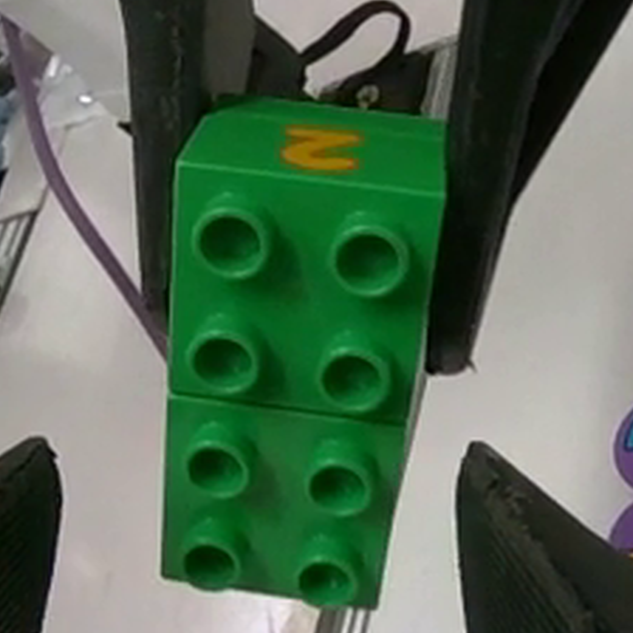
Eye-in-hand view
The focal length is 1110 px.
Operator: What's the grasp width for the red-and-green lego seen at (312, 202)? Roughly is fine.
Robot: 3cm
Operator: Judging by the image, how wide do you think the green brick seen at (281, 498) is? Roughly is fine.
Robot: 3cm
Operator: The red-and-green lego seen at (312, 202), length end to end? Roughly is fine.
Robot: 7cm
